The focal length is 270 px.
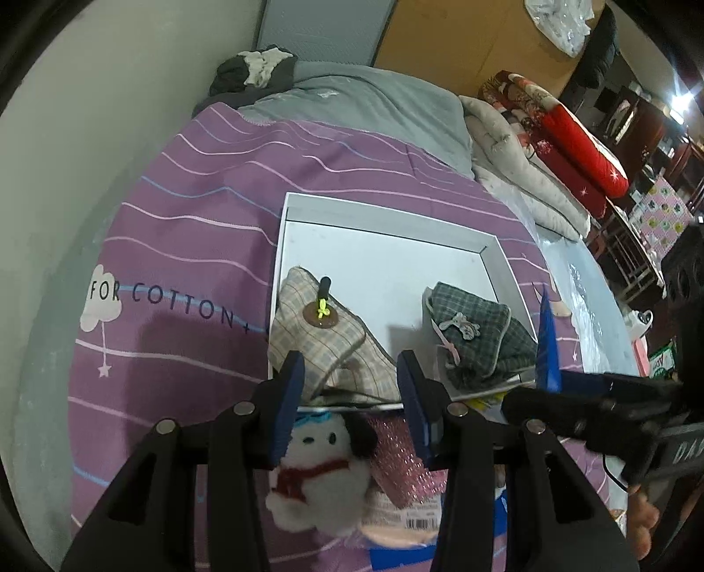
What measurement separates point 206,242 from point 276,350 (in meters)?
0.111

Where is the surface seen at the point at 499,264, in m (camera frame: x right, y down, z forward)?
(0.189, -0.032, 0.301)

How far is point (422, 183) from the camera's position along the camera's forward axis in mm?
342

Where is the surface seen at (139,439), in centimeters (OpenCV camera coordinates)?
(-11.8, 8.5, 10.1)

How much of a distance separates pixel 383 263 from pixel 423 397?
0.202 metres

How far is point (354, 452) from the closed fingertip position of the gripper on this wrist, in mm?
56

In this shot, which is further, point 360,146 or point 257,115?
point 257,115

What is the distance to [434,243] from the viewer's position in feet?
1.037

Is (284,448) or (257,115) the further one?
(257,115)

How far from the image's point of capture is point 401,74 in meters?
0.660

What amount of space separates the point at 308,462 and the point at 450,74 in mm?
1122

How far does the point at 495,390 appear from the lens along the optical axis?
0.629 ft

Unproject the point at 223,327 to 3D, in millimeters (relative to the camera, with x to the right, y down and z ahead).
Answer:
(-85, 25, 170)

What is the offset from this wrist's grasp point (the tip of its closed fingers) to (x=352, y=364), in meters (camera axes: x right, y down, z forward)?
(0.003, 0.014, 0.040)

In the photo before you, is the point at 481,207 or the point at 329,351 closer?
the point at 329,351

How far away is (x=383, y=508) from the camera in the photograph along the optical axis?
109 mm

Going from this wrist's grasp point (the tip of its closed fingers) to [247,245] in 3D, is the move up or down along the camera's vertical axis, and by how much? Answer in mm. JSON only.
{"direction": "up", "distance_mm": 72}

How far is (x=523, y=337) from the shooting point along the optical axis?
0.691 ft

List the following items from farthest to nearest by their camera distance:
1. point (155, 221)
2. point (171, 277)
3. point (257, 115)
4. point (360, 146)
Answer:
point (257, 115) → point (360, 146) → point (155, 221) → point (171, 277)

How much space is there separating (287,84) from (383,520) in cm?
81.1

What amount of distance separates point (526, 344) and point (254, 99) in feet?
2.231

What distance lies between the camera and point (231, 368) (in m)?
0.164

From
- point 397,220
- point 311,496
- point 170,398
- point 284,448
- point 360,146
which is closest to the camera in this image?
point 284,448

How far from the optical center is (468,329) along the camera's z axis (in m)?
0.217

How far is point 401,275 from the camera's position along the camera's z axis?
0.275 meters

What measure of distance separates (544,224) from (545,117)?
378 mm

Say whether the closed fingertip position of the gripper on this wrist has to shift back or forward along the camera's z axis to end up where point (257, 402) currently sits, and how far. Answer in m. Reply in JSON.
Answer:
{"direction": "back", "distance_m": 0.049}
